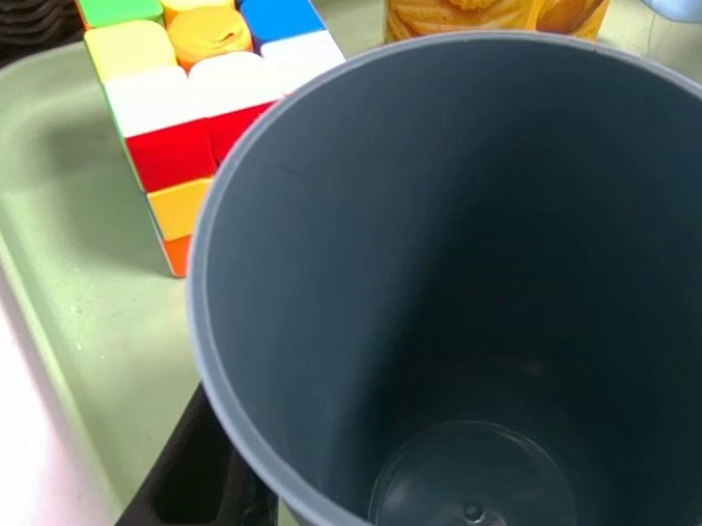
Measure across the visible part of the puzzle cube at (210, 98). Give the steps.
Actual span ≈ 5.6 cm
Edge pixels: (118, 133), (339, 50)
Span in the image = sqrt((339 - 118)^2 + (133 - 50)^2) = 236 px
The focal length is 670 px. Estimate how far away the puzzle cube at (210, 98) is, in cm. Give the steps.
Distance = focal length * actual span / span in the image = 670 * 5.6 / 236 = 15.9 cm
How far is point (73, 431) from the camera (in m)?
0.169
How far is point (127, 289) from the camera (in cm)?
18.9
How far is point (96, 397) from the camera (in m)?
0.173
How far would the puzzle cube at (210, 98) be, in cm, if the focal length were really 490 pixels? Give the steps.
Distance = focal length * actual span / span in the image = 490 * 5.6 / 236 = 11.6 cm
